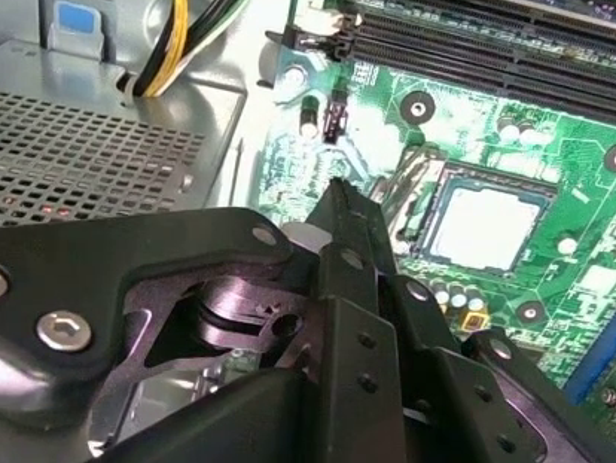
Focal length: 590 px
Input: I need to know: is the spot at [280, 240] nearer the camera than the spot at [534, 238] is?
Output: Yes
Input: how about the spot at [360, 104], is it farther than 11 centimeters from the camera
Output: Yes
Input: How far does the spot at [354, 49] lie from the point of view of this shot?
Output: 18.9 centimeters
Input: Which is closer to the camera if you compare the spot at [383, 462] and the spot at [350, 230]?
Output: The spot at [383, 462]
